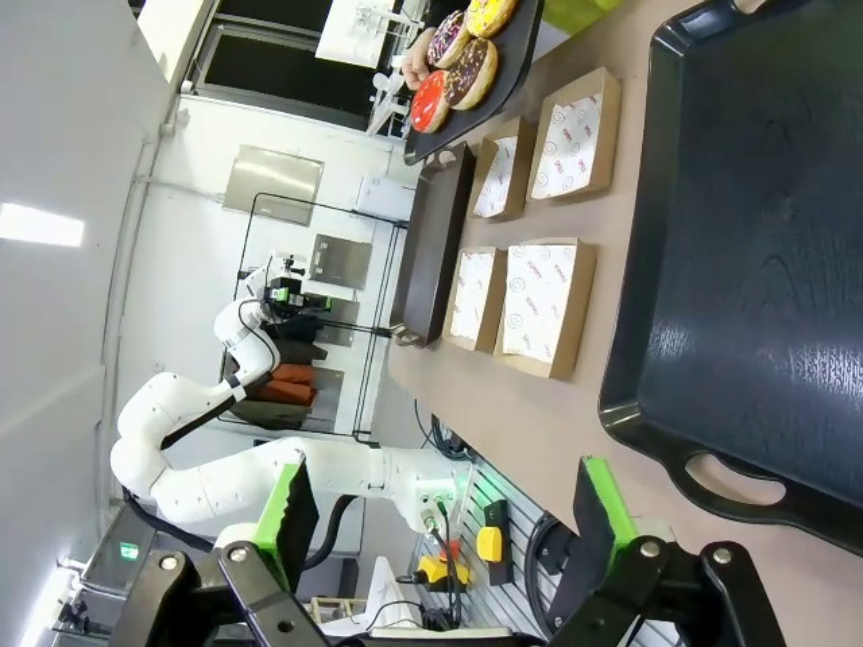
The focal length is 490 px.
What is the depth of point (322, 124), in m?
3.985
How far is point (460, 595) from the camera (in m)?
0.862
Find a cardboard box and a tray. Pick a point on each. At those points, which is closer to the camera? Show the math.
Cardboard box: pixel (490, 310), depth ~ 64.4 cm
Tray: pixel (735, 360), depth ~ 29.4 cm
Compare the depths: 29.4 < 64.4
Answer: tray
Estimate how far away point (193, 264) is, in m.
3.784
